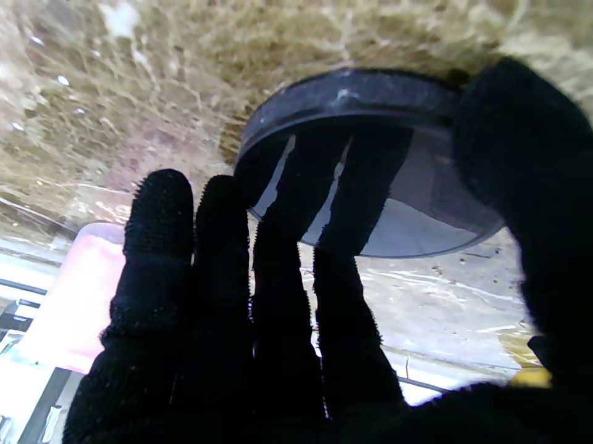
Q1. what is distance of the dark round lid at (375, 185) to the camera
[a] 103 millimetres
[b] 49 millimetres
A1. a

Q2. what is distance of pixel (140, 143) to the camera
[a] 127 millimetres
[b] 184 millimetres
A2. a

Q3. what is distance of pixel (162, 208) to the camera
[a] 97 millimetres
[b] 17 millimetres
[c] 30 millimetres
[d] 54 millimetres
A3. a

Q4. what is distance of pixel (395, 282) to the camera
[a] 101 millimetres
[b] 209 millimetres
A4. b

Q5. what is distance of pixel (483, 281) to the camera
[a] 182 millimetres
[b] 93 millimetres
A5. a

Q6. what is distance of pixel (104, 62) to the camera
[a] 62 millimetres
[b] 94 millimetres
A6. b

